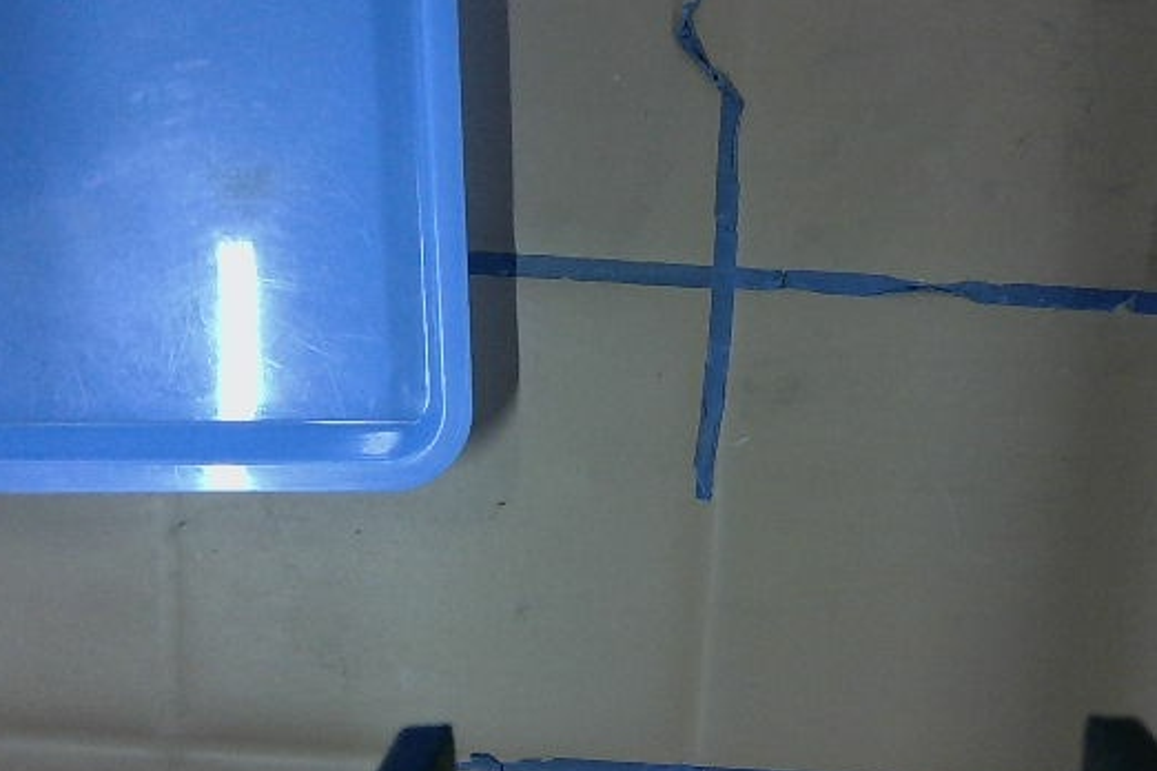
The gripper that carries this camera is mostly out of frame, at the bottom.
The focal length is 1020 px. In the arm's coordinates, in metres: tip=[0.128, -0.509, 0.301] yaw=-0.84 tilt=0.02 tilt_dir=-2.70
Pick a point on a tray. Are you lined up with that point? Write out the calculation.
Tray: at (451, 171)
Going straight down, the gripper lands at: (721, 423)
Gap right in the picture ≈ -0.107 m
Gap up in the picture ≈ 0.111 m
Picture right, in the arm's axes = (cos(yaw), sin(yaw)) = (cos(-0.84), sin(-0.84)) = (0.667, -0.745)
Picture up, in the arm's axes = (-sin(yaw), cos(yaw)) = (0.745, 0.667)
Move = gap right × picture right + gap up × picture up = -0.107 × (0.667, -0.745) + 0.111 × (0.745, 0.667) = (0.011, 0.154) m
Target = tip + move = (0.128, -0.509) + (0.011, 0.154) = (0.139, -0.355) m
Distance to move = √(0.011² + 0.154²) = 0.154 m
Lined up (within 0.02 m)? 0.154 ≥ 0.02, so no
